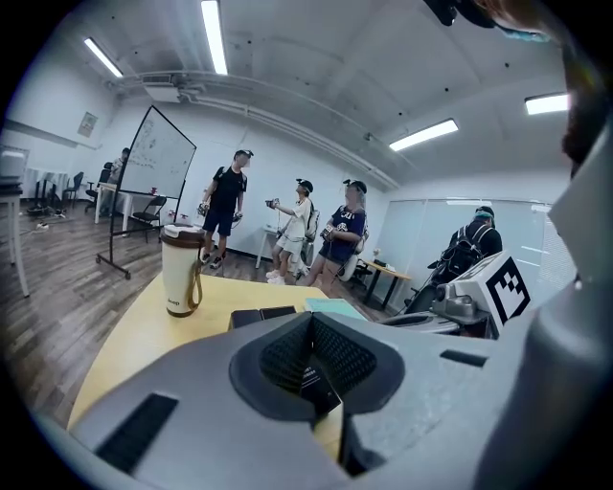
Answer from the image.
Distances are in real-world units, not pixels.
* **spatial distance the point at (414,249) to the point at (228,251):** 12.5 feet
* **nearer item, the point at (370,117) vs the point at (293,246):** The point at (293,246)
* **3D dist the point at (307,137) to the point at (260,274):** 9.3 feet
